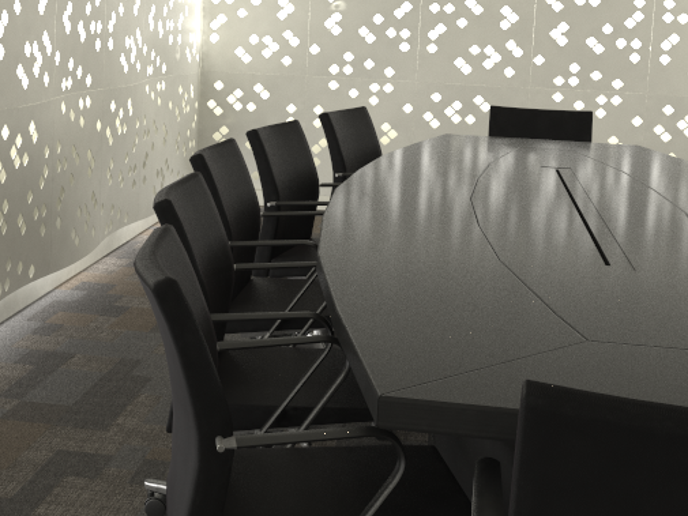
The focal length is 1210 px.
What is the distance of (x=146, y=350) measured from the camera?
3906mm

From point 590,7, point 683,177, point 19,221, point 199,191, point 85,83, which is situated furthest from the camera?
point 590,7

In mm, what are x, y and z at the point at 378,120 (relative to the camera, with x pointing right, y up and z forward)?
(184, 747, 6553)

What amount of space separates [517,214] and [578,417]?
1713 millimetres

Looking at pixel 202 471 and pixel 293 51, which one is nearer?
pixel 202 471

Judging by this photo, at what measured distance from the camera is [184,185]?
2482 millimetres

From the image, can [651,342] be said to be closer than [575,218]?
Yes

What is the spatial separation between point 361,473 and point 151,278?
0.54 metres

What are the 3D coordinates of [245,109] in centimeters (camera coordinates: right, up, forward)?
(-54, 82, 660)

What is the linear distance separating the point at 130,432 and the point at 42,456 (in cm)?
28

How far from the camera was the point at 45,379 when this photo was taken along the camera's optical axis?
11.6 ft

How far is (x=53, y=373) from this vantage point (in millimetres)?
3607

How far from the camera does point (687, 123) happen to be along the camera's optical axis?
637 centimetres

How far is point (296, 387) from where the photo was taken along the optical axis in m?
2.24

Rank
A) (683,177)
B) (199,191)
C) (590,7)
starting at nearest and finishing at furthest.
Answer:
(199,191) < (683,177) < (590,7)

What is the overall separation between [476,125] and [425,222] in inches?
152

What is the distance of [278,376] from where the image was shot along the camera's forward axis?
7.99 feet

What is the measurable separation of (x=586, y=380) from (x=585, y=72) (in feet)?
16.5

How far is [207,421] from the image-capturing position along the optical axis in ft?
5.32

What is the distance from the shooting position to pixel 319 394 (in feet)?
7.70

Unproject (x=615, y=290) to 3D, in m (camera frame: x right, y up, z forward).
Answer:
(0.47, -0.05, 2.14)

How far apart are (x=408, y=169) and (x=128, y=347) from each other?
1094mm
